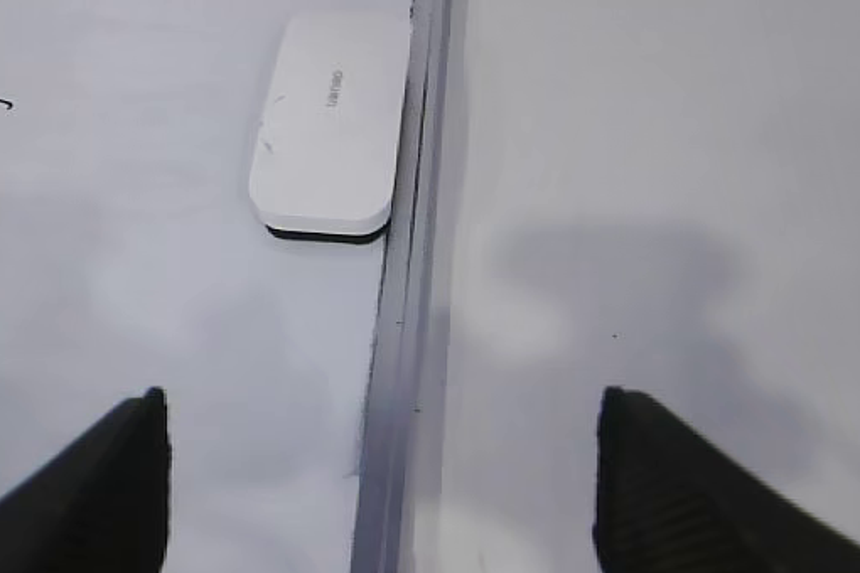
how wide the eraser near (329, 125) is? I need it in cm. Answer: Roughly 6.1cm.
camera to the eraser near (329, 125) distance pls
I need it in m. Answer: Approximately 0.364m.
